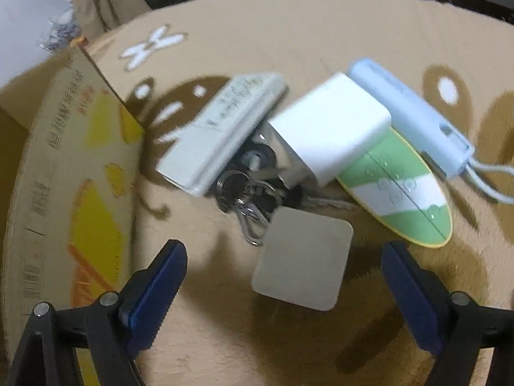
depth of the white box seen at (329, 129)
A rough figure will do.
159 millimetres
Can you estimate how wide the flat grey square adapter seen at (302, 264) actually is? A rough figure will do.
47 millimetres
Range to the light blue power bank seen at (411, 120)? A rough figure will do.
160 millimetres
Work out how far the white remote seen at (224, 129) is from the camera's viewpoint. A rough figure will do.
173 millimetres
How far does the flat grey square adapter seen at (302, 264) lie from the point of view of this shot? A rough figure will do.
135 millimetres
